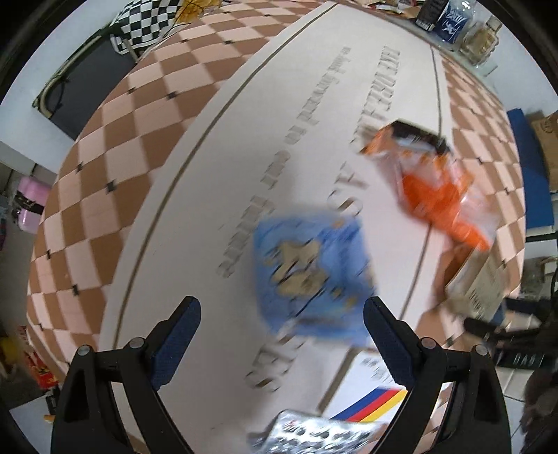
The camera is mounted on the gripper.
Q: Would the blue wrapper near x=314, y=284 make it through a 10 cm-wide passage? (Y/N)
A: Y
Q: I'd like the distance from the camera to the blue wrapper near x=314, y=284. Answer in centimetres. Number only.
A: 13.9
